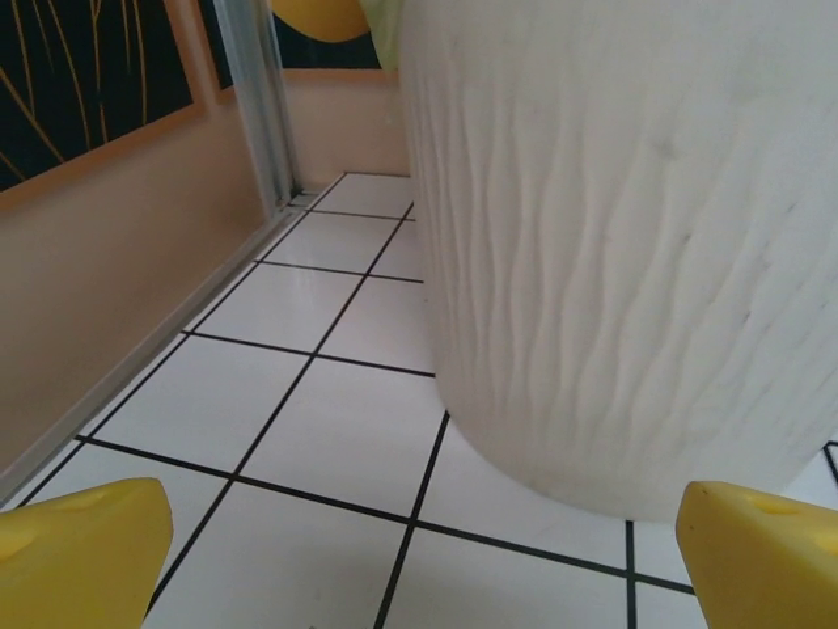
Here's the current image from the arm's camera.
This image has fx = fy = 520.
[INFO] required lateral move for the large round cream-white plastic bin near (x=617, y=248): right
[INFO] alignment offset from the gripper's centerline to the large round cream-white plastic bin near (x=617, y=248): right: 5.6 centimeters and up: 2.4 centimeters
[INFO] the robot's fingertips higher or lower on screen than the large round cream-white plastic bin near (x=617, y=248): lower
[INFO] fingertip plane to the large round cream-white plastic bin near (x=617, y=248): 7.2 centimeters
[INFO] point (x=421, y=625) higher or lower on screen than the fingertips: lower
